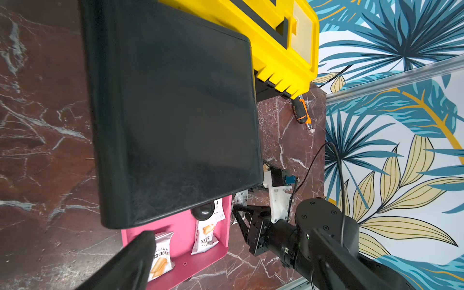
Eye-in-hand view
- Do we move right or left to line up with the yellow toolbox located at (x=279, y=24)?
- I'm going with right.
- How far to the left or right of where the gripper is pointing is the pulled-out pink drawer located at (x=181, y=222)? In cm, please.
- Best guess: 8.9 centimeters left.
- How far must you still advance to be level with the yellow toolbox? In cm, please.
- 29.2 centimeters from the fingertips.
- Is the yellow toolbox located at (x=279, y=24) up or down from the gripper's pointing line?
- Move up.
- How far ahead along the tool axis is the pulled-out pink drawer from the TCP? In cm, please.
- 13.8 centimeters ahead.
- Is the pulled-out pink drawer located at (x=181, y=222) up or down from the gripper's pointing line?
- Move down.
